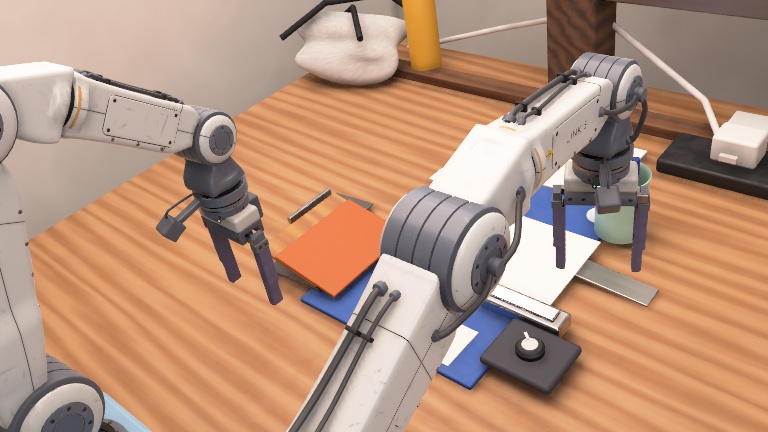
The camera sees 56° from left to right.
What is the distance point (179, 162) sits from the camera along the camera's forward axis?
1914 millimetres

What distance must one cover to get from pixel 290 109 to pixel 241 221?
119.8 cm

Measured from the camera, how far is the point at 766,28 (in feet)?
6.606

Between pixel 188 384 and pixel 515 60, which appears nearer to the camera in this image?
pixel 188 384

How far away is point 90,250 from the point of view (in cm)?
164.5

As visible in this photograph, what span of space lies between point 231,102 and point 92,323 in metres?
1.140

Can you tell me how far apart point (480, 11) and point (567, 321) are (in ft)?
5.593

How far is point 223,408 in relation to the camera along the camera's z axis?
1207 mm

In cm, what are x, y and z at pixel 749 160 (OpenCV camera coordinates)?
(73.0, -11.1, 143.9)

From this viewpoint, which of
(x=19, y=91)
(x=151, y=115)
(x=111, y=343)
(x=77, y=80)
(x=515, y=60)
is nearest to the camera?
(x=19, y=91)

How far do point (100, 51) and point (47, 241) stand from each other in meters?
0.603

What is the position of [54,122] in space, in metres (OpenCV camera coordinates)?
(-0.313, -0.089, 0.685)

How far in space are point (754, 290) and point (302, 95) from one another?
134.0cm

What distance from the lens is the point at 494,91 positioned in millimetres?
1907

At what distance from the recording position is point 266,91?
8.229 ft

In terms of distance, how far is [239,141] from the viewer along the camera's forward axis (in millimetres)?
1957

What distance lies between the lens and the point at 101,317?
1.447 metres

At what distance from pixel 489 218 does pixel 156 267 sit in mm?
1140

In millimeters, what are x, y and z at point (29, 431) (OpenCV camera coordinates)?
(-354, 215, 719)

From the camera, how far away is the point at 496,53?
2684 mm

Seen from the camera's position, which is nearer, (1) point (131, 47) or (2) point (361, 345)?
(2) point (361, 345)

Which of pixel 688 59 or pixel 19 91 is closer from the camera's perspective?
pixel 19 91

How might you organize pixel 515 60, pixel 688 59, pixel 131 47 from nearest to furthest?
pixel 131 47 < pixel 688 59 < pixel 515 60
